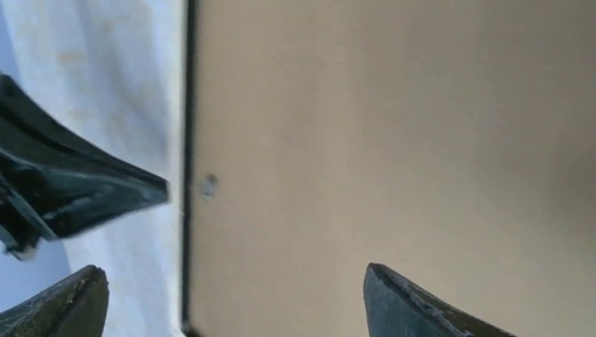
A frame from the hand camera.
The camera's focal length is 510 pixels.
In the comparison between the board at pixel (477, 97) and the surface at (327, 276), the closer to the camera is the board at pixel (477, 97).
Ranking the surface at (590, 132) and the surface at (137, 48) by depth, the farther comes out as the surface at (137, 48).
The camera sees the surface at (88, 335) at a depth of 12.1cm.
The z-distance from the camera to the surface at (405, 331) is 11.5cm.
Of the pair the surface at (331, 314) and the surface at (593, 225), the one farther out is the surface at (331, 314).
